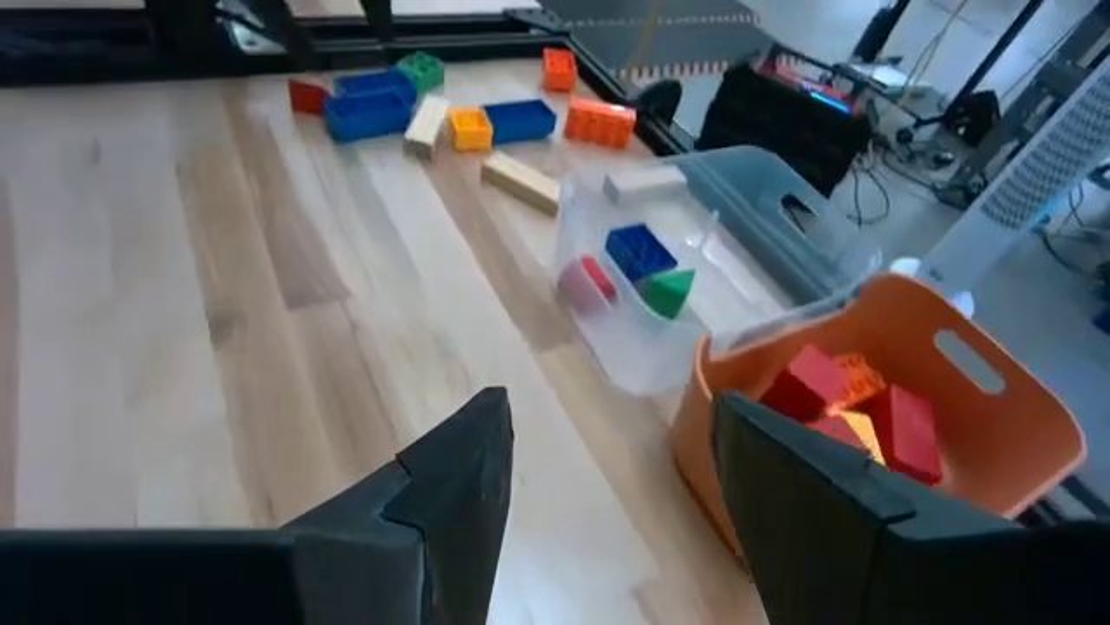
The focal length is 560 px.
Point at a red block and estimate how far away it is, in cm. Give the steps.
Position in the image: (810, 382)
Edge pixels: (784, 368), (825, 405)
Apparent size = √((825 − 784)² + (405 − 368)²) = 55 px
True size ≈ 2.9 cm
Depth = focal length × true size ÷ apparent size = 560 × 2.9 ÷ 55 = 29.5 cm
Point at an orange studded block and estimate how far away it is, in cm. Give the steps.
Position in the image: (599, 120)
Edge pixels: (569, 116), (633, 130)
Apparent size = √((633 − 569)² + (130 − 116)²) = 66 px
True size ≈ 6.3 cm
Depth = focal length × true size ÷ apparent size = 560 × 6.3 ÷ 66 = 53.5 cm
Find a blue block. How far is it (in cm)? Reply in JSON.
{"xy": [642, 257], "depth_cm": 40.9}
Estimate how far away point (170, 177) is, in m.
0.41
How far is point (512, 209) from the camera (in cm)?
45.9
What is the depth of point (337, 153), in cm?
46.1
